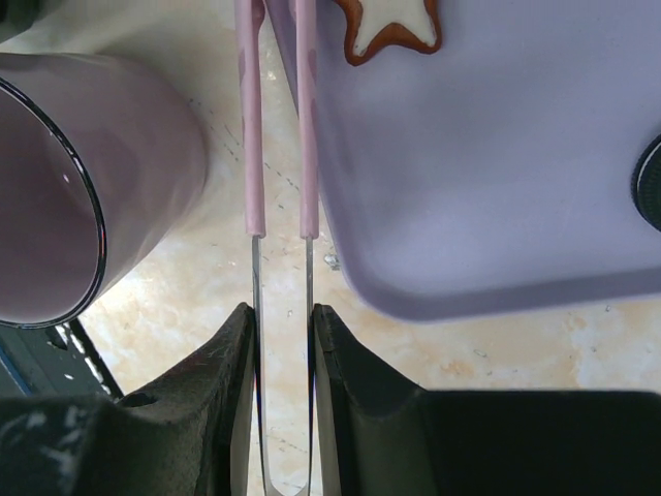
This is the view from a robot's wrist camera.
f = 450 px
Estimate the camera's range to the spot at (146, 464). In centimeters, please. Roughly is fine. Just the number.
4
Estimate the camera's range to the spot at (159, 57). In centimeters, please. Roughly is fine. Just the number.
19
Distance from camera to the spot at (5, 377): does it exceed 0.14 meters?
Yep.
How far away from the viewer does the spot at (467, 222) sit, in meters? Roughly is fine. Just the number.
0.19
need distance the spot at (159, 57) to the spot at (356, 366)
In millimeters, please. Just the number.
162
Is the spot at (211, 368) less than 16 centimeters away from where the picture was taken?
Yep.
